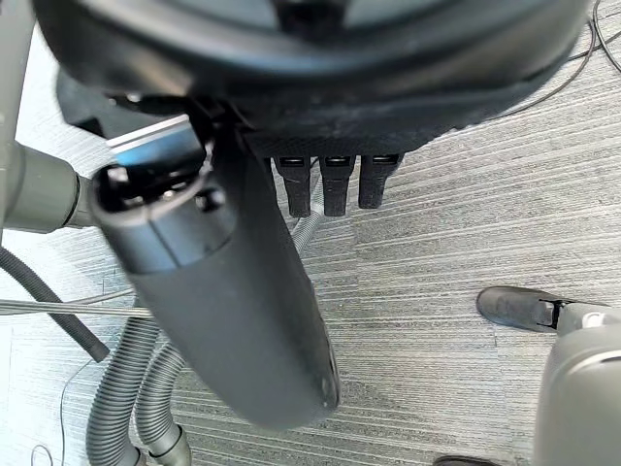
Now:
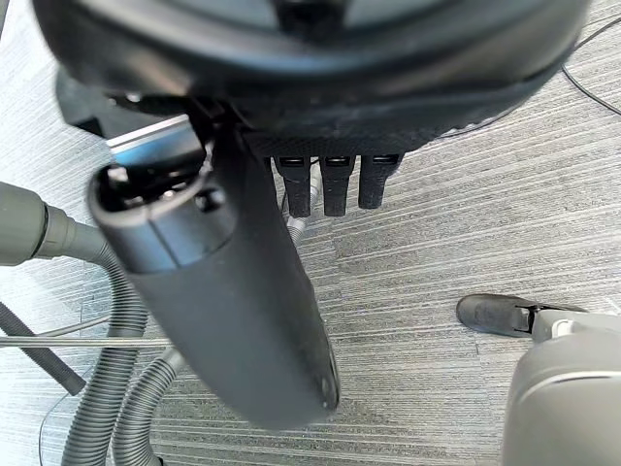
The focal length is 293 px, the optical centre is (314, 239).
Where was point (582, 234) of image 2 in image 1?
[616, 229]
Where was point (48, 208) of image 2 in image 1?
[79, 178]
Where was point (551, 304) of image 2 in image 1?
[577, 299]
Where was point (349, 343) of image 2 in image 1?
[364, 328]
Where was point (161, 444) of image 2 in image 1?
[178, 414]
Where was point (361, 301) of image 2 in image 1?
[378, 288]
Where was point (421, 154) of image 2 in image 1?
[449, 140]
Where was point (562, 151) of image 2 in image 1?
[600, 141]
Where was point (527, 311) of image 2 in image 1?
[551, 305]
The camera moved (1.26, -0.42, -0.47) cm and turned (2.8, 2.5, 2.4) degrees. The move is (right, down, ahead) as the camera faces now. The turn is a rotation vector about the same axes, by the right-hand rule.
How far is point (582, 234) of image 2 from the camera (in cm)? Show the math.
In image 1: (616, 229)
Lens distortion: small
With the camera's turn undone = (616, 229) rotated by (-2.8, -2.5, -2.4) degrees = (590, 232)
Disparity in x = 590 - 582 = 8 px, too small to triangulate
Depth by eye: about 49.7 cm
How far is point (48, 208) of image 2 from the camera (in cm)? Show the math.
In image 1: (79, 178)
Lens distortion: small
With the camera's turn undone = (79, 178) rotated by (-2.8, -2.5, -2.4) degrees = (57, 201)
Disparity in x = 57 - 48 = 9 px, too small to triangulate
Depth by eye: about 30.5 cm
